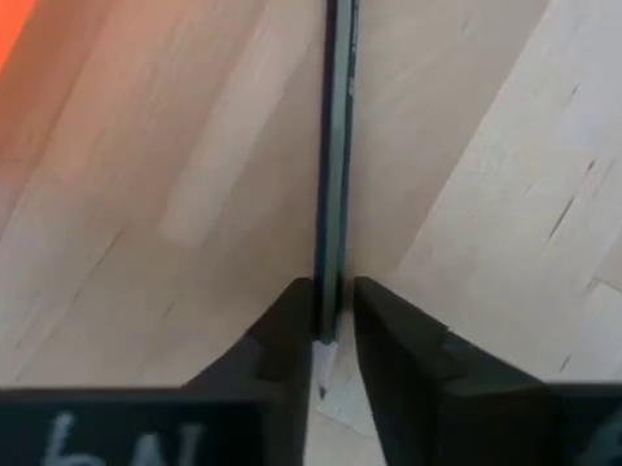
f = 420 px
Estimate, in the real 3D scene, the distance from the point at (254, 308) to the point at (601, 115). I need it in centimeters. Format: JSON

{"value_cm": 9.5}

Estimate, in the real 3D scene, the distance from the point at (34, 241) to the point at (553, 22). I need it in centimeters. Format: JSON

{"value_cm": 13.3}

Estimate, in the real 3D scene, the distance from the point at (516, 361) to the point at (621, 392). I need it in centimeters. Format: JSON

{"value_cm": 7.9}

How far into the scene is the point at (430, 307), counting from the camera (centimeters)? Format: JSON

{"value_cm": 10.6}

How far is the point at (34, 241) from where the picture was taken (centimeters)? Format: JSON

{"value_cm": 9.8}

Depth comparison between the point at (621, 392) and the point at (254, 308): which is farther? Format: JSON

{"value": "point at (254, 308)"}

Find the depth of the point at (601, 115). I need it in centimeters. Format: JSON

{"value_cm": 10.3}

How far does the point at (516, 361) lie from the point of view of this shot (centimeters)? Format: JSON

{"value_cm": 10.9}

